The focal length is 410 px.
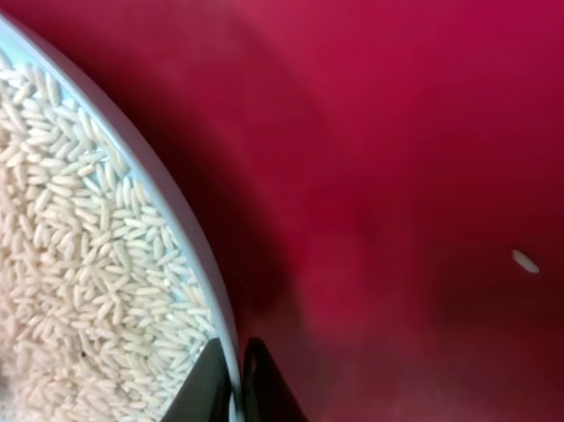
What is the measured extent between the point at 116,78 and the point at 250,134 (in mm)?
31

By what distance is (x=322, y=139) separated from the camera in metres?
0.09

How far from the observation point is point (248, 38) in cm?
7.9

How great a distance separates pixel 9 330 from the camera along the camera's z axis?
100 mm

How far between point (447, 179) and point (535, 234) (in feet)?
0.07

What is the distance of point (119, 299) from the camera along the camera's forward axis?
0.311 ft

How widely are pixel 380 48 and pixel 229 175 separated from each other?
0.129 feet

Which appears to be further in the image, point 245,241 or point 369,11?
point 245,241

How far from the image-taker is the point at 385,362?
105 millimetres

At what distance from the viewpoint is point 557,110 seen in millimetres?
78

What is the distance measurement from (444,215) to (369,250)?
0.056 ft

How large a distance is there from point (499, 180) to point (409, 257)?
0.077ft

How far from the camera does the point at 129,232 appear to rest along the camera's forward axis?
0.296 ft

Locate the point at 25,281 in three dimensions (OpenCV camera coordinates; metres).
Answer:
(-0.065, 0.018, 0.096)

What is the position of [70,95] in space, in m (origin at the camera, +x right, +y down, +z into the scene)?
(-0.044, -0.024, 0.081)

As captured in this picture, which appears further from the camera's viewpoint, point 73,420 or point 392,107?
point 73,420

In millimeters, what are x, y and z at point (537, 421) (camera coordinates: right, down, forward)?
(62, 52, 106)

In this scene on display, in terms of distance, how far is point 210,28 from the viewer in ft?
0.26

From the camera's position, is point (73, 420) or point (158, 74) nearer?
point (158, 74)

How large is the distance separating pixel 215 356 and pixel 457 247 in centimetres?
5.6

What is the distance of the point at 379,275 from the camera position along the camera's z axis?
0.10 metres
